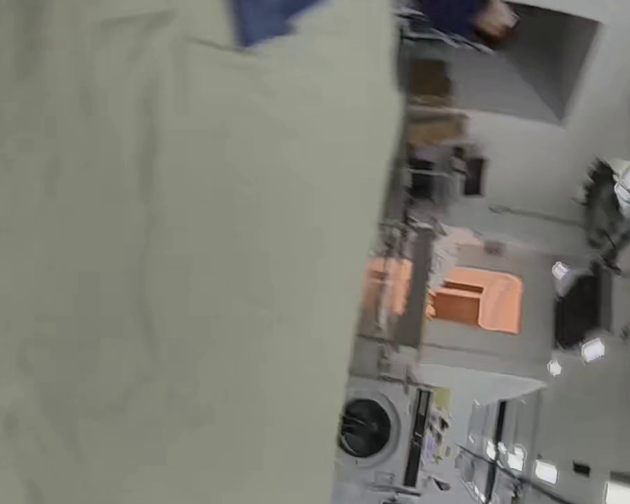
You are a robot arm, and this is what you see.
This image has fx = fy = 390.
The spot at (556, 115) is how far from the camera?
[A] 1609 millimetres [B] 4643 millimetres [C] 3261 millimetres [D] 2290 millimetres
[B]
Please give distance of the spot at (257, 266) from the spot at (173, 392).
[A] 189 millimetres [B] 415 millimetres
[A]
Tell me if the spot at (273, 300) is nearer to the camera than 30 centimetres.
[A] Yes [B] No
[B]
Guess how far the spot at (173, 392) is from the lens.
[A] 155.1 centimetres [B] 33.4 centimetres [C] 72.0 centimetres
[B]
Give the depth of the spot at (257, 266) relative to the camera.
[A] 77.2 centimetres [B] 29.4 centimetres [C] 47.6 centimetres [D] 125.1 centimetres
[C]
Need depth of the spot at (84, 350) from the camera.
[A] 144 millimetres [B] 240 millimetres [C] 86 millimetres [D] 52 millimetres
[B]
